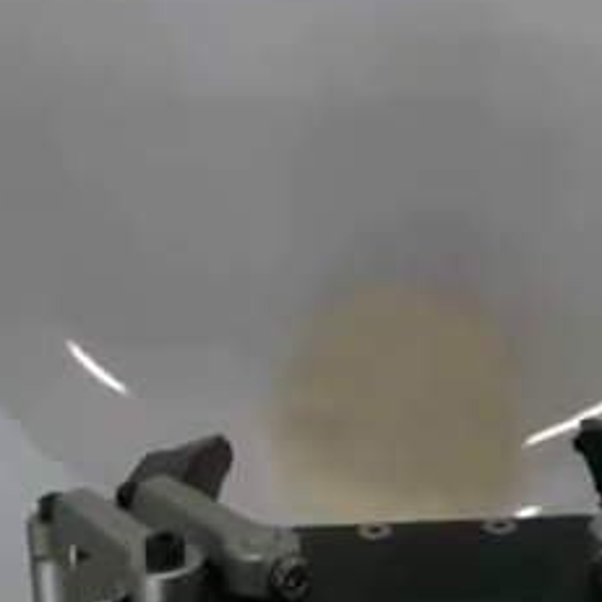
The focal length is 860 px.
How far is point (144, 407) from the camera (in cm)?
28.4
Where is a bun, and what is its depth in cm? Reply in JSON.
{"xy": [402, 366], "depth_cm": 29.3}
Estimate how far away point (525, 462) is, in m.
0.293
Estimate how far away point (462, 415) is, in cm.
29.1
